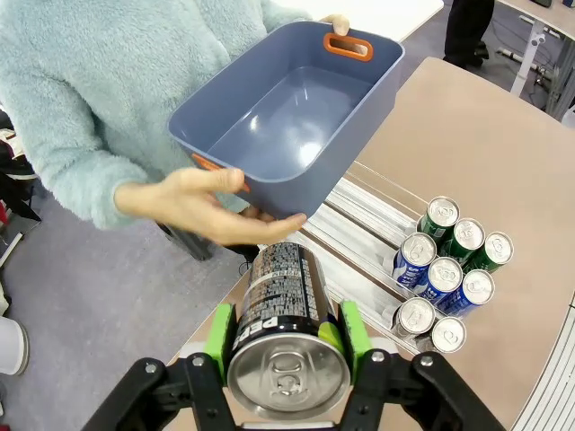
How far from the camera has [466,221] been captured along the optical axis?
17.33 inches

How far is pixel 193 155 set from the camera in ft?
1.228

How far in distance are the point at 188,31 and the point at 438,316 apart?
60.8cm

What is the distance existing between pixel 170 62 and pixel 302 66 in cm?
22.8

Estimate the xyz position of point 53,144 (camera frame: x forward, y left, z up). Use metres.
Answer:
(0.354, 0.326, 0.102)

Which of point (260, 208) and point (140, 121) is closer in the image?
point (260, 208)

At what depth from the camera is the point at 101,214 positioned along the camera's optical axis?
13.93 inches

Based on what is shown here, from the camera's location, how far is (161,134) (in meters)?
0.457

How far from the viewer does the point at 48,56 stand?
0.291m

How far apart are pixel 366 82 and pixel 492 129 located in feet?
1.419

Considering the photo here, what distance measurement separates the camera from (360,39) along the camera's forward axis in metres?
0.421

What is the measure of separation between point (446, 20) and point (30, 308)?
414.2cm

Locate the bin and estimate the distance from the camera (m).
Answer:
(297, 117), 0.468 m

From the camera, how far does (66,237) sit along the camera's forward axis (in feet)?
6.063

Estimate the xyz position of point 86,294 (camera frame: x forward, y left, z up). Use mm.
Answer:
(1628, 1211, -462)

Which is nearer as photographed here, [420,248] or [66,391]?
[420,248]

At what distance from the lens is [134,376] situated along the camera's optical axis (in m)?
0.089

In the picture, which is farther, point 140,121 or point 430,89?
point 430,89
